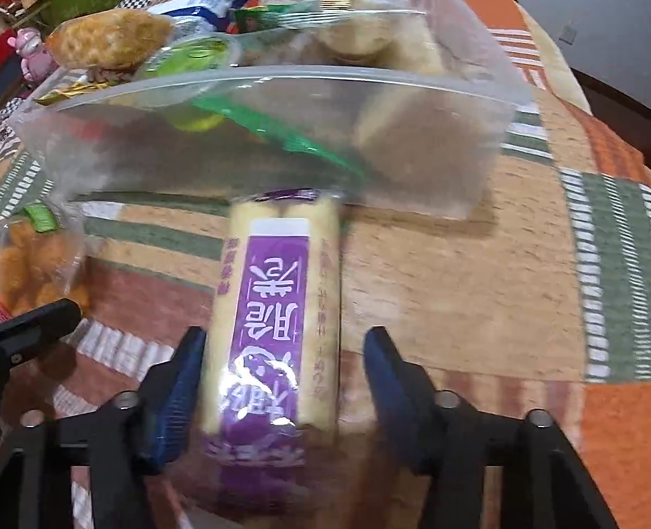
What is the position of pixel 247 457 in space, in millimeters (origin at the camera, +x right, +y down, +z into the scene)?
(-22, 57, 86)

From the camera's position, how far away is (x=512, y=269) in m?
0.137

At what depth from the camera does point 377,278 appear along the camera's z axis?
0.136m

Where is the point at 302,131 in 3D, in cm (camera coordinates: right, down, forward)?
(-0.8, -5.1, 12.1)

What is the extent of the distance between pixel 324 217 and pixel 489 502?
12.3 centimetres

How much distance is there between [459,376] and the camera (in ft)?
0.380

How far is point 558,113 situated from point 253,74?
211 mm

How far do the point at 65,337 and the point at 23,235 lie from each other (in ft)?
0.176

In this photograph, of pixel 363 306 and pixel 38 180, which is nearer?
pixel 363 306

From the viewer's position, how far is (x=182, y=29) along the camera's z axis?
151 millimetres

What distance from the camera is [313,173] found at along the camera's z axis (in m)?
0.144

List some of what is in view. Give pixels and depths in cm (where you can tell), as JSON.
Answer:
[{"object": "clear box", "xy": [274, 132]}, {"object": "patchwork-covered tabletop", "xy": [502, 284], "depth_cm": 13.4}, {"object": "purple wafer pack", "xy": [277, 318], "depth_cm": 10.3}]

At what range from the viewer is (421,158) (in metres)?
0.126

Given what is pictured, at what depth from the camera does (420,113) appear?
0.104m

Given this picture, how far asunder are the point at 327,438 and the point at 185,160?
13.3 cm

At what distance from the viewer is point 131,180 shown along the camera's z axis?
16.2 cm

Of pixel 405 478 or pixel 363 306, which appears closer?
pixel 405 478

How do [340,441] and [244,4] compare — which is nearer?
[340,441]
